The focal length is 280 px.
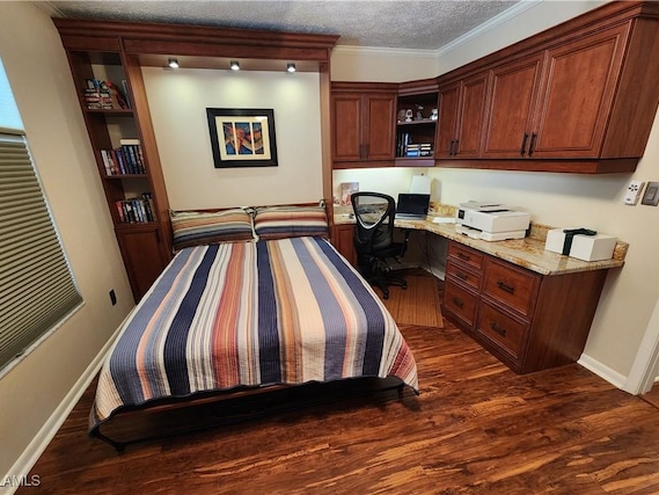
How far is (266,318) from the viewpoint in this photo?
61.7 inches

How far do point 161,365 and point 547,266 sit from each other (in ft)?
7.31

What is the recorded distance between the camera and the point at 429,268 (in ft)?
12.4

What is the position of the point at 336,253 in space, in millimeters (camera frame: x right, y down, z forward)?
(65, 52, 2545)

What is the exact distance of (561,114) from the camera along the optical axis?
5.85ft

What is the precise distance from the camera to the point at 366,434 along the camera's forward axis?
1605 millimetres

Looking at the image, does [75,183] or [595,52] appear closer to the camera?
[595,52]

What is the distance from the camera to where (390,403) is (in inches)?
70.5

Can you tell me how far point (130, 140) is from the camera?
2.53m

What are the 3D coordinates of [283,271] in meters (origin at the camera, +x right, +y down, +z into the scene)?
(-0.35, 0.18, 2.14)

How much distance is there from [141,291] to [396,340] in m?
2.58

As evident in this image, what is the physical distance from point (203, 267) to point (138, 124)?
139 cm

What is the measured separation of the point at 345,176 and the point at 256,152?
1.07m

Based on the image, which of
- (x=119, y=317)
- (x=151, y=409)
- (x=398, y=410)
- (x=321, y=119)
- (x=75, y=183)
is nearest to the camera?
(x=151, y=409)

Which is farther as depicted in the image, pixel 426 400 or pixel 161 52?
pixel 161 52

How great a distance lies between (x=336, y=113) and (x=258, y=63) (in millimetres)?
883

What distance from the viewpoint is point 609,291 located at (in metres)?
1.89

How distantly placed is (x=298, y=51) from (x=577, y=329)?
10.5 ft

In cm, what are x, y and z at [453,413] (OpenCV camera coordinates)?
(75, 100, 171)

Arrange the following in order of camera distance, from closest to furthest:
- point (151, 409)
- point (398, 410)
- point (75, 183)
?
1. point (151, 409)
2. point (398, 410)
3. point (75, 183)

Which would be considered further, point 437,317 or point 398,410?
point 437,317

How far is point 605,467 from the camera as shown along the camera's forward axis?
1.39m

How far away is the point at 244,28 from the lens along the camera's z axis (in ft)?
8.23
